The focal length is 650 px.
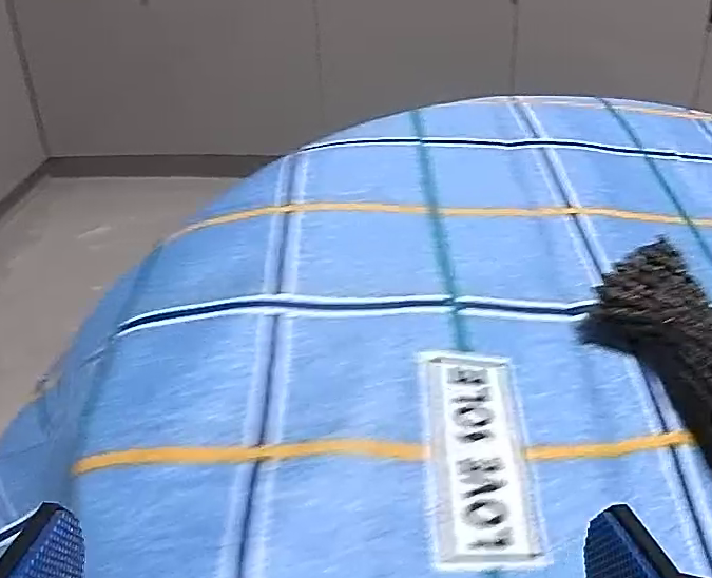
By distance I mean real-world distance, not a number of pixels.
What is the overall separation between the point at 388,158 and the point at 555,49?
1.080 metres

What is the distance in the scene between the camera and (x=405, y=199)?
0.359 meters

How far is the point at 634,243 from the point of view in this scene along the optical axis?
1.090 ft

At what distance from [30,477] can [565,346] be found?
0.350 m

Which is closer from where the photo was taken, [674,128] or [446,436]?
[446,436]

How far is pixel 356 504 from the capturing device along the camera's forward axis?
20.5 cm

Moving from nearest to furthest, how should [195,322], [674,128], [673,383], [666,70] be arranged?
[673,383]
[195,322]
[674,128]
[666,70]

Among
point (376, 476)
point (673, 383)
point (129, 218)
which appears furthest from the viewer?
point (129, 218)

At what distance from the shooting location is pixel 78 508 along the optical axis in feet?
0.694

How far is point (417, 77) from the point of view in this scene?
1.399 metres

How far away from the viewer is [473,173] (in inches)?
15.11

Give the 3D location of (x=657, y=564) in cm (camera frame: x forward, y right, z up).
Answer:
(8.6, 4.7, -4.1)

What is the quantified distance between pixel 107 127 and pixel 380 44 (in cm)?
76.5

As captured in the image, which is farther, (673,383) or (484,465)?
(673,383)

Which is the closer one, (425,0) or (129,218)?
(425,0)

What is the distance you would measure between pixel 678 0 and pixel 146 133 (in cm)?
132.2

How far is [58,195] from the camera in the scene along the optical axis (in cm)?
166.5

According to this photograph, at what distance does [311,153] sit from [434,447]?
9.11 inches

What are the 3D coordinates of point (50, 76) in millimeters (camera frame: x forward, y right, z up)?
(1539, -807, 580)

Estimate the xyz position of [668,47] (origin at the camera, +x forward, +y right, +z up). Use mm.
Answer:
(1224, 673, 527)

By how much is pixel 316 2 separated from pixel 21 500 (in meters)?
1.221

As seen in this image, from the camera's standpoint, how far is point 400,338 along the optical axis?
0.271 metres

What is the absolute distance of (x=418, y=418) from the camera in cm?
23.8
